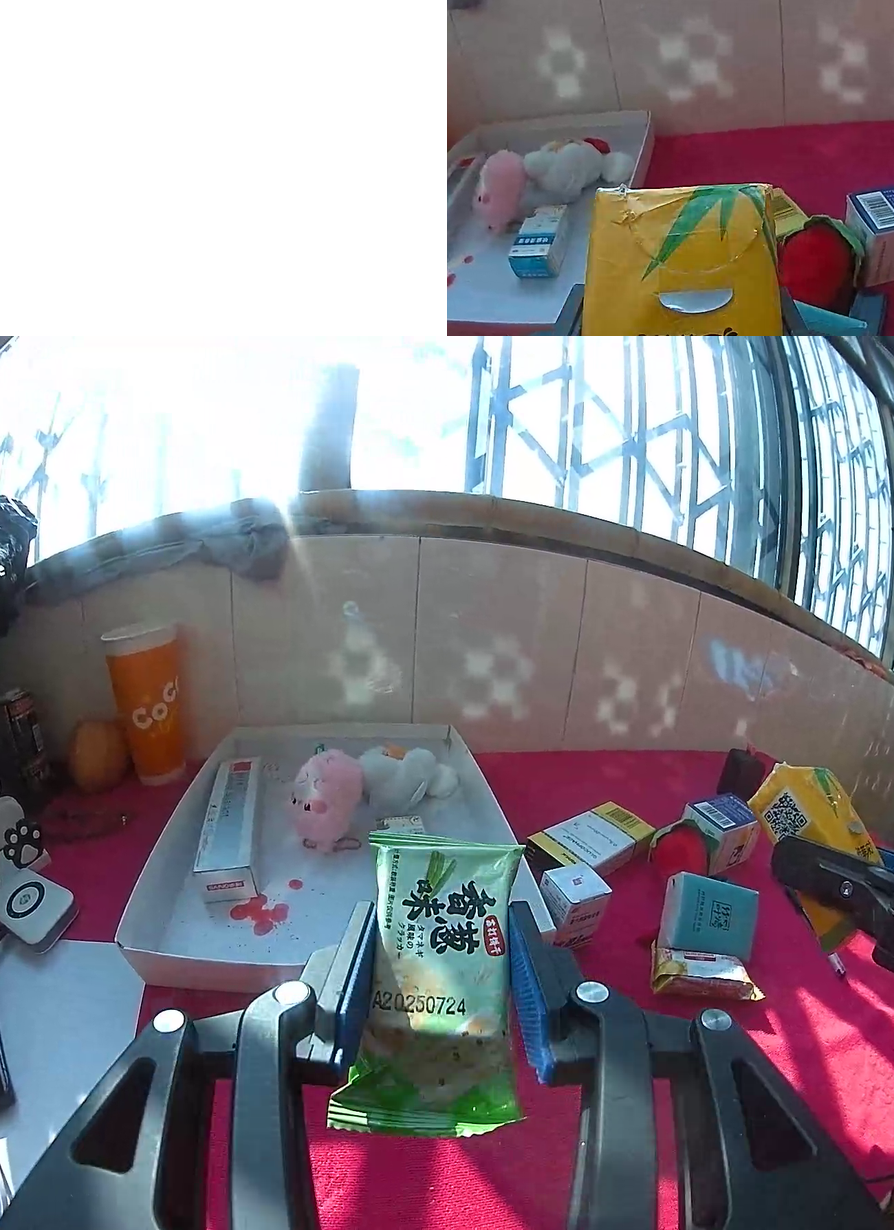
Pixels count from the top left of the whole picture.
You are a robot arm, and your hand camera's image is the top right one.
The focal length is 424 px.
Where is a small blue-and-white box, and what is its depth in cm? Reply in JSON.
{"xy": [540, 252], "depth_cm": 32.0}
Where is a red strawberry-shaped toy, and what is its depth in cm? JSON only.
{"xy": [817, 260], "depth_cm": 25.9}
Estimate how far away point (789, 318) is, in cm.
9.7
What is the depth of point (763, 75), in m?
0.473
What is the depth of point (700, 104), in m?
0.499
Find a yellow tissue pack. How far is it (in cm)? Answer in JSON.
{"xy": [683, 297], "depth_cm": 9.7}
